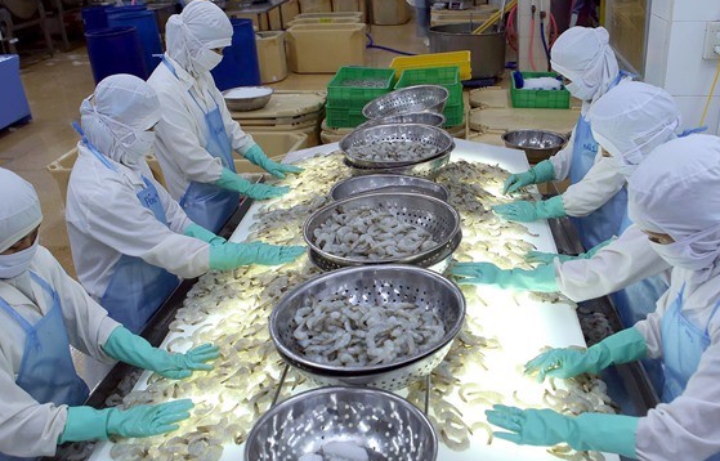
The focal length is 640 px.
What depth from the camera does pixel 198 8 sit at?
367 centimetres

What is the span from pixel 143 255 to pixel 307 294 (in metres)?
0.85

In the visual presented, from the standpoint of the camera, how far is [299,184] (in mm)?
3654

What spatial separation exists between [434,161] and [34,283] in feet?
6.00

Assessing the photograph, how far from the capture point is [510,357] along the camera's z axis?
2067 millimetres

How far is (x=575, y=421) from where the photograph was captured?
5.55ft

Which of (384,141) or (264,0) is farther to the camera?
(264,0)

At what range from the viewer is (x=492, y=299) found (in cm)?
238

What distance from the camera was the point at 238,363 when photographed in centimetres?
210

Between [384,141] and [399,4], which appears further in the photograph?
[399,4]

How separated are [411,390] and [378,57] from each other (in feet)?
28.9

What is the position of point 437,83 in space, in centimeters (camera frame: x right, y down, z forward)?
(58, -111, 481)

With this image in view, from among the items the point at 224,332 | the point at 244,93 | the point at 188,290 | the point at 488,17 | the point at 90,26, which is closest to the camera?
the point at 224,332

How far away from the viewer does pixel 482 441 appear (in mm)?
1760

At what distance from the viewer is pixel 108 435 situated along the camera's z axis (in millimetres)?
1849

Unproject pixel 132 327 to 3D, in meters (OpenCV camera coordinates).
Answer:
(-1.01, 0.43, 2.86)

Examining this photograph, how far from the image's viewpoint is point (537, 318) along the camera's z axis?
2.27 meters

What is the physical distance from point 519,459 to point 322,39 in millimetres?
7476

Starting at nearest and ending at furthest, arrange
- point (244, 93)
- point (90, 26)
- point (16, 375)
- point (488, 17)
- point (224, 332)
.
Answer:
1. point (16, 375)
2. point (224, 332)
3. point (244, 93)
4. point (488, 17)
5. point (90, 26)

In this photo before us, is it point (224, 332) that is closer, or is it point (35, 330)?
point (35, 330)

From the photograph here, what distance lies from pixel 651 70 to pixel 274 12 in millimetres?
7449

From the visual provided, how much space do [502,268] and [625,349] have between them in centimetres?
64

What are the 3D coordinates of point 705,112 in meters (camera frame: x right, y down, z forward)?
(1.93, -0.66, 3.56)
